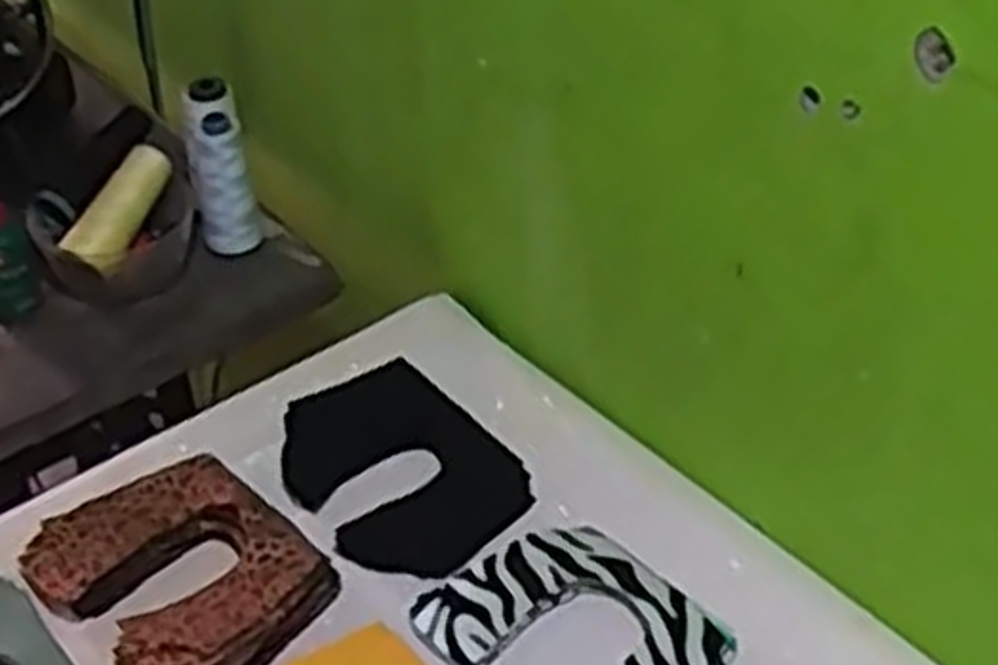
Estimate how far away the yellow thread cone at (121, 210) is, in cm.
103.4
